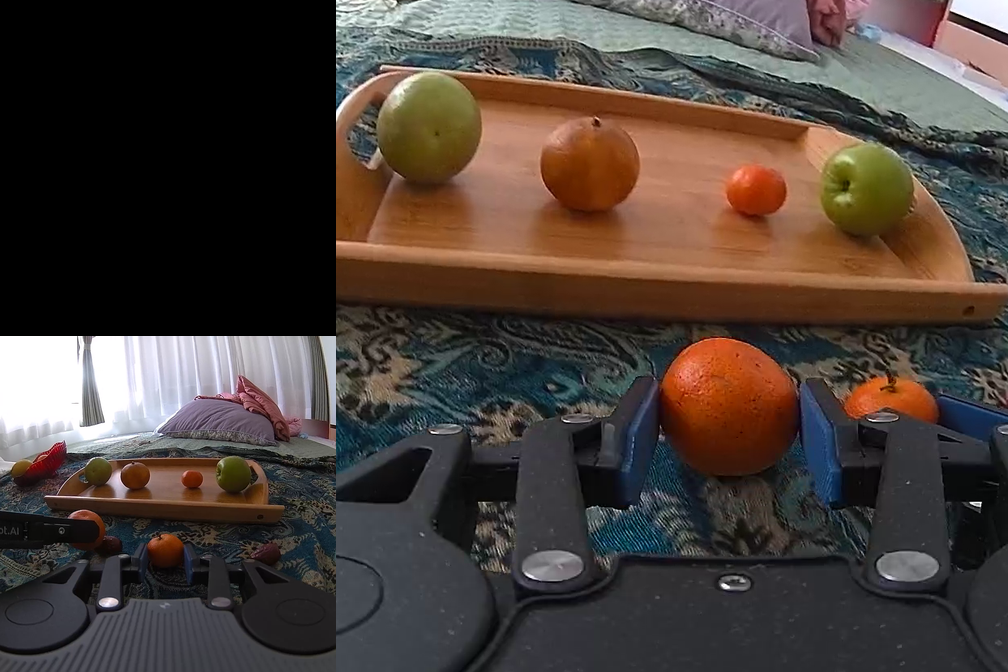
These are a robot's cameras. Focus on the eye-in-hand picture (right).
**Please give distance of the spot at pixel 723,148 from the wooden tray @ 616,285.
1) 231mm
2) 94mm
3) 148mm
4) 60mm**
1

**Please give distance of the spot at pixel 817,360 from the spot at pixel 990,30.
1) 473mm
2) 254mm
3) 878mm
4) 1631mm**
4

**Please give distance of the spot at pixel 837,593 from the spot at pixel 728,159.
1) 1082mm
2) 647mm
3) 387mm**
3

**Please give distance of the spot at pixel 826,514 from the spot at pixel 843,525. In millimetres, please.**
7mm

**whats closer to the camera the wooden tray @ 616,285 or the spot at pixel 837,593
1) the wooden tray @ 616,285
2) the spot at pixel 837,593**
2

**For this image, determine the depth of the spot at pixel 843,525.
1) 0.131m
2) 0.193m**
2

